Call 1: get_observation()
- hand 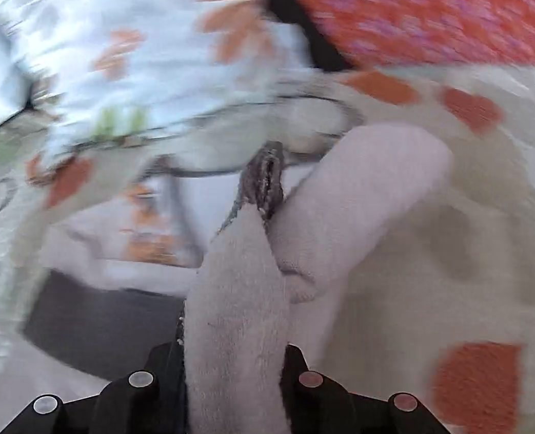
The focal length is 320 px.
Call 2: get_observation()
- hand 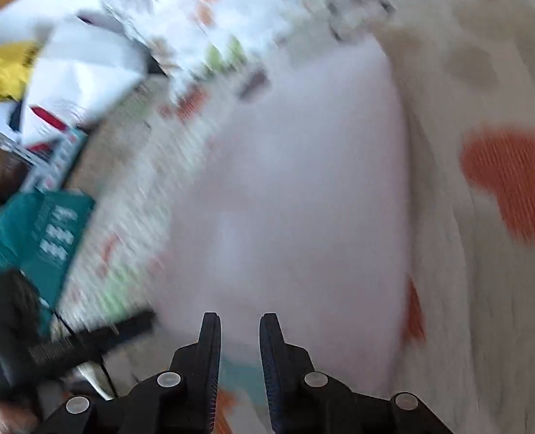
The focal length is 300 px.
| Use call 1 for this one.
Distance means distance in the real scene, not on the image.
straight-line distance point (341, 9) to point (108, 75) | 33.7 cm |
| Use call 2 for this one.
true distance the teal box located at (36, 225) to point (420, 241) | 80.3 cm |
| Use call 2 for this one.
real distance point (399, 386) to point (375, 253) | 8.2 cm |
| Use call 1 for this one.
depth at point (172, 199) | 31.5 cm |
